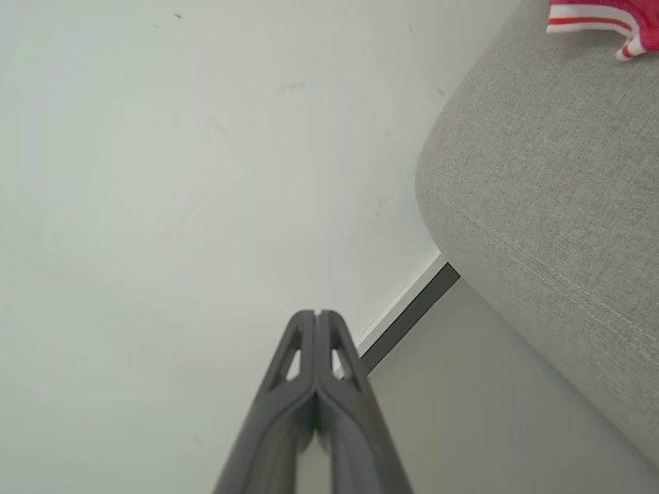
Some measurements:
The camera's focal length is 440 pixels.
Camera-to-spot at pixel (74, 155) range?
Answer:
60.9 centimeters
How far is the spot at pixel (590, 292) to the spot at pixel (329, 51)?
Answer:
51.9 centimeters
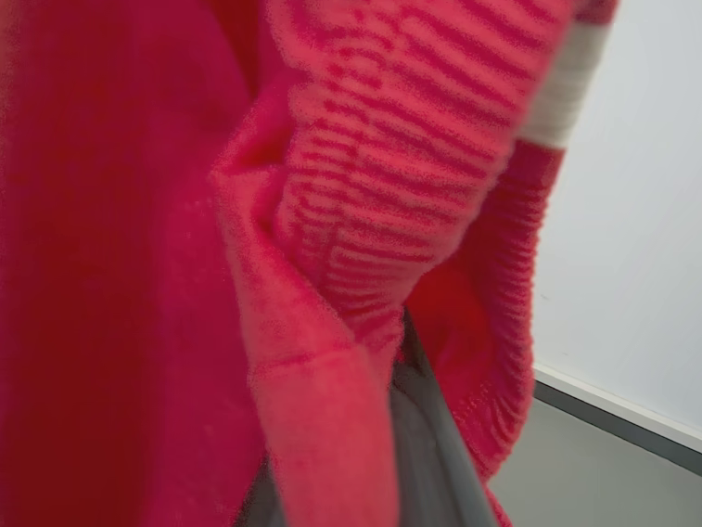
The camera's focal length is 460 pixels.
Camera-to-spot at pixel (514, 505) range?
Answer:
60.3 centimeters
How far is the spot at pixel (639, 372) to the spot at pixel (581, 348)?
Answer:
8.4 centimeters
